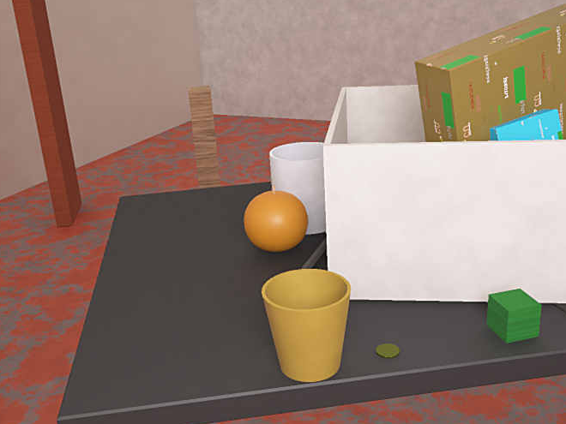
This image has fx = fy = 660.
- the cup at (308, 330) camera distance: 21.5in.
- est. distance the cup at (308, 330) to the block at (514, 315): 7.9in.
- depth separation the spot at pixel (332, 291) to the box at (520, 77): 3.9in.
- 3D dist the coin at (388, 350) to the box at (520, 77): 12.8in.
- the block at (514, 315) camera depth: 23.8in.
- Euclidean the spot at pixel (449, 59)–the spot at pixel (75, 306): 75.6in.
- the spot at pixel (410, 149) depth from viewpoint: 24.9in.
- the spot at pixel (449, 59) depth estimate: 27.0in.
